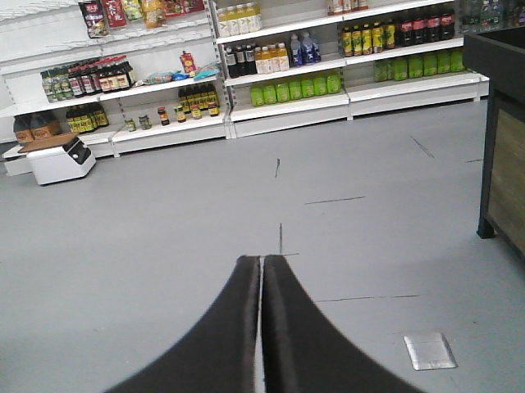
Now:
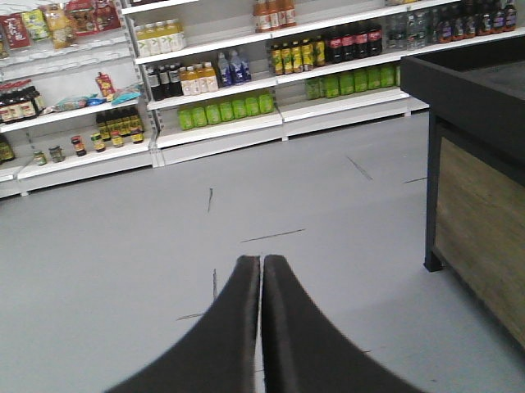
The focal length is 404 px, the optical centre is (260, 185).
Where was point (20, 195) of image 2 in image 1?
[113, 156]
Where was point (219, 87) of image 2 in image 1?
[290, 66]
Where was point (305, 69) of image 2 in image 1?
[374, 51]
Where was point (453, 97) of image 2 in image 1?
[510, 69]
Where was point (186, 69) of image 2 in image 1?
[261, 49]
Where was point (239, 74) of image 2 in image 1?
[310, 55]
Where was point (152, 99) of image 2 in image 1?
[228, 77]
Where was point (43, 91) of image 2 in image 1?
[136, 66]
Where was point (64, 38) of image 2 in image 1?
[155, 18]
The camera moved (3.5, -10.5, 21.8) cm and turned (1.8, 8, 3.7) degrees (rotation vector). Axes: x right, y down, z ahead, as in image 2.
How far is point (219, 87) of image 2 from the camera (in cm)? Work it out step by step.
In image 1: (290, 66)
Lens distortion: small
Corrected for the turn = (290, 66) rotated by (-1.8, -8, -3.7) degrees = (226, 80)
Shift in x = 226 - 219 = 7 px, too small to triangulate
Estimated depth ≈ 285.8 cm
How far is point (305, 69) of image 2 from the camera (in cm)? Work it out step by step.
In image 1: (374, 51)
Lens distortion: small
Corrected for the turn = (374, 51) rotated by (-1.8, -8, -3.7) degrees = (306, 63)
Shift in y = 63 - 69 = -6 px, too small to triangulate
Estimated depth ≈ 287.5 cm
